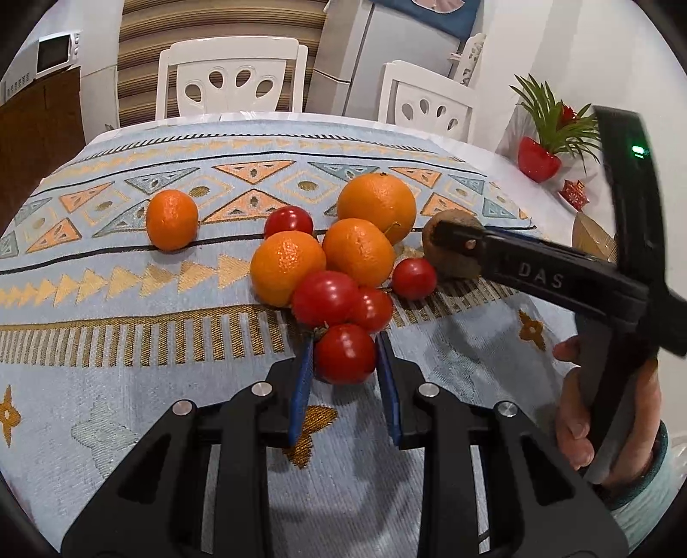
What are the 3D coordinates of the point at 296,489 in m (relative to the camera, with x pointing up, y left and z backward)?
(-0.093, 0.020, -0.085)

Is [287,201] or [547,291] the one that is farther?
[287,201]

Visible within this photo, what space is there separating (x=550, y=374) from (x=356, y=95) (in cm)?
117.9

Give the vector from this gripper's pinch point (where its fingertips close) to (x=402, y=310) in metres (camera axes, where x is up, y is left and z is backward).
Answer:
(0.012, -0.038, -0.035)

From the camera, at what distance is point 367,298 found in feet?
0.43

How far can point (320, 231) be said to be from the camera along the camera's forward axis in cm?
19.9

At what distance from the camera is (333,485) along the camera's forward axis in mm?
90

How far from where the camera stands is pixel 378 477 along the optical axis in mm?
96

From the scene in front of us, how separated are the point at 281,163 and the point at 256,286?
172 millimetres

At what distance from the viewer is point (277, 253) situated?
0.419 feet

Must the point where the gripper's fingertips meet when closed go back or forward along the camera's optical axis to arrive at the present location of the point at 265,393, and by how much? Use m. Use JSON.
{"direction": "back", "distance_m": 0.057}

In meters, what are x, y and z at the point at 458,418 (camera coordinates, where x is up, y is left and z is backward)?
(-0.040, -0.032, -0.061)

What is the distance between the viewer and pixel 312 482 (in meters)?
0.09

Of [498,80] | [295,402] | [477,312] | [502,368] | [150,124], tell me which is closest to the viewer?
[295,402]

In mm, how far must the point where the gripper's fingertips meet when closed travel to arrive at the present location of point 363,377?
26

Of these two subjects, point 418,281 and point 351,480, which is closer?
point 351,480

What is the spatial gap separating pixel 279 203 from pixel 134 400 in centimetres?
17.9

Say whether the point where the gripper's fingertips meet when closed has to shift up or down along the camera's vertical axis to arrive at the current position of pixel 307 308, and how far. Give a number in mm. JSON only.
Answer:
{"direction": "up", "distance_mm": 20}

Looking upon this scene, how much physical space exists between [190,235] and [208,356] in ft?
0.27

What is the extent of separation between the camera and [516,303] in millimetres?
199

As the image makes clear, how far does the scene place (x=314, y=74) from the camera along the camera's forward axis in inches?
45.78

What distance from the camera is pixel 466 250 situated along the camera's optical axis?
14.0cm

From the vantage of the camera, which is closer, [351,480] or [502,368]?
[351,480]

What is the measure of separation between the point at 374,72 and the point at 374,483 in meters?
1.25

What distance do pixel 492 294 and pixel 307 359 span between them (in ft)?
0.57

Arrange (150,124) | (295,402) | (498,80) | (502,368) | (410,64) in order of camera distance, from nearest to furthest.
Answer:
(295,402) < (502,368) < (150,124) < (410,64) < (498,80)

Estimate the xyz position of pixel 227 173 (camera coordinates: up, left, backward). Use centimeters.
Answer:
(9.7, 11.1, -22.4)
